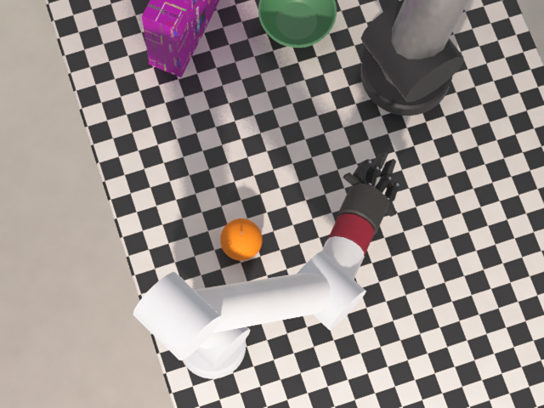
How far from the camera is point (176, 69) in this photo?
2.200 meters

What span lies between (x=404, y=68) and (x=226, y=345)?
0.474 m

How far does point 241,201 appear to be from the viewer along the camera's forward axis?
7.112ft

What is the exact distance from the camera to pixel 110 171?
2.178 m

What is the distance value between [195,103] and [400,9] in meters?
0.354

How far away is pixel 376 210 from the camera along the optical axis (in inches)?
79.73

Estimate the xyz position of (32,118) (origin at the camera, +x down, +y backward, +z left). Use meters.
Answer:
(-0.175, -3.041, 0.490)

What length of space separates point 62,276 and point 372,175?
1056 mm

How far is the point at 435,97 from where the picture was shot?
2.185m

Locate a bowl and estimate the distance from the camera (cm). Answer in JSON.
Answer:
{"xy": [297, 20], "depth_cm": 225.2}

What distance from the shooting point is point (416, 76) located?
2.088 m

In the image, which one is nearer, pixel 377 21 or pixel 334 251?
pixel 334 251

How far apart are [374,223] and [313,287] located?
15.6cm

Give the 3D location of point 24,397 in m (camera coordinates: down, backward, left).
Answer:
(0.374, -2.867, 0.479)

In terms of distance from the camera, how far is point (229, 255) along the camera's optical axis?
211.1 cm

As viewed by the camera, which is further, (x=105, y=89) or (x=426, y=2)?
(x=105, y=89)

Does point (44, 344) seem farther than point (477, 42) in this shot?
Yes

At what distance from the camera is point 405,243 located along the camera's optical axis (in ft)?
7.064
